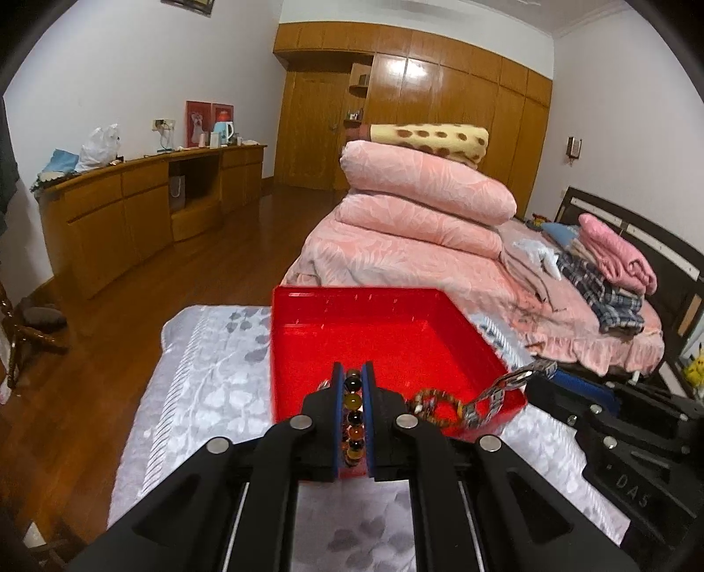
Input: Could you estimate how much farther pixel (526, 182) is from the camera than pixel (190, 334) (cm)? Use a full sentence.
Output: How much farther pixel (526, 182) is than pixel (190, 334) from the camera: 239.5 centimeters.
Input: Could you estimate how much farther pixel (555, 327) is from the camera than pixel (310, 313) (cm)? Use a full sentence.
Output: How much farther pixel (555, 327) is than pixel (310, 313) from the camera: 38.6 centimeters.
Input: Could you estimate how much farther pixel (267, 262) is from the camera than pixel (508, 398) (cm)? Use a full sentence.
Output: How much farther pixel (267, 262) is than pixel (508, 398) from the camera: 133.6 centimeters.
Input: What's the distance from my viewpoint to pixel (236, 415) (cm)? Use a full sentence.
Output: Along the camera's viewing axis, pixel (236, 415) is 24.1 centimeters out.
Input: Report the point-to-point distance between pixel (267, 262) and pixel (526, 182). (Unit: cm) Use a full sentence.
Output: A string stretched from pixel (267, 262) to pixel (526, 182) would measure 324.0 centimeters.
